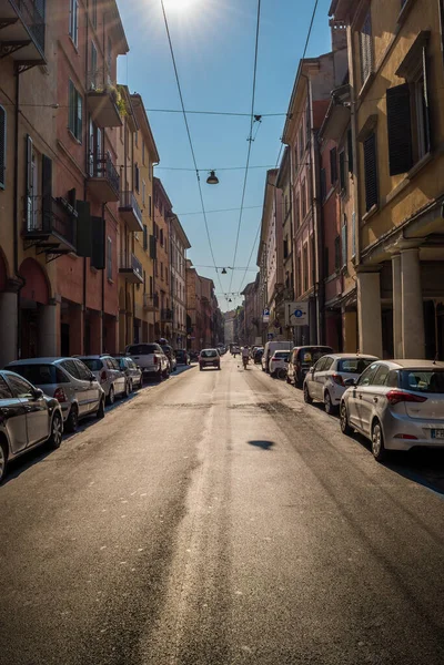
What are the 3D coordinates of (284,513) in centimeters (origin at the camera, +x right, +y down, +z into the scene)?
(60, 174, 561)

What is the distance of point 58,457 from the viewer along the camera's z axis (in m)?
8.98

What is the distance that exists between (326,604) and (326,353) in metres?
18.2

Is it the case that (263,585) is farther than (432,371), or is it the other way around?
(432,371)

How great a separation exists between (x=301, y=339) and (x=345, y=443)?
94.2 feet

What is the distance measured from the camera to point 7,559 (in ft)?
14.7

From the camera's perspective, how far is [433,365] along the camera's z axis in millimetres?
8328

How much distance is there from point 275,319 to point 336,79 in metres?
26.1

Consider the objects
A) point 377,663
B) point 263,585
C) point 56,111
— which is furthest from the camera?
point 56,111

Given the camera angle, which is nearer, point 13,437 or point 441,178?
point 13,437

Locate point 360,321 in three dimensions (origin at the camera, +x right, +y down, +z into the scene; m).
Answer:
(4.46, -0.34, 18.88)

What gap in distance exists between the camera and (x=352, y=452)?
29.5 feet

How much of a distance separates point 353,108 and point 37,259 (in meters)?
11.3

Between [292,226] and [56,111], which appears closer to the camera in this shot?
[56,111]

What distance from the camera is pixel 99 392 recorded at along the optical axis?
13.8 meters

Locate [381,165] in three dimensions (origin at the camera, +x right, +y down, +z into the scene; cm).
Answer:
(446, -468, 1636)

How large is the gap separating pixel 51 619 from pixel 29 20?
1662cm

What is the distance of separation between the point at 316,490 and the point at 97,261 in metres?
19.6

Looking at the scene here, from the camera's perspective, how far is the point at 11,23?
14.2 meters

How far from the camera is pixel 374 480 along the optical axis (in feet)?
23.2

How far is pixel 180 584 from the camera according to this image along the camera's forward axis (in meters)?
3.94

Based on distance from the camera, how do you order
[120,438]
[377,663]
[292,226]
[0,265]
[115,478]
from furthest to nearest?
[292,226] > [0,265] > [120,438] > [115,478] > [377,663]

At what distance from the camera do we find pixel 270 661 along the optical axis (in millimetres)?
2939
